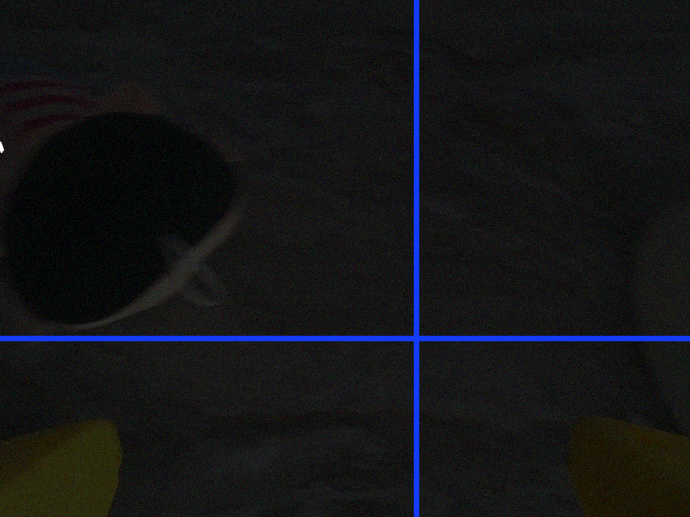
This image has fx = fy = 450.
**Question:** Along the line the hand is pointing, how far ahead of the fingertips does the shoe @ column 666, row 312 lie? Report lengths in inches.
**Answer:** approx. 6.4 inches

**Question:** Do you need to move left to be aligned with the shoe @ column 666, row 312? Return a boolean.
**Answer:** false

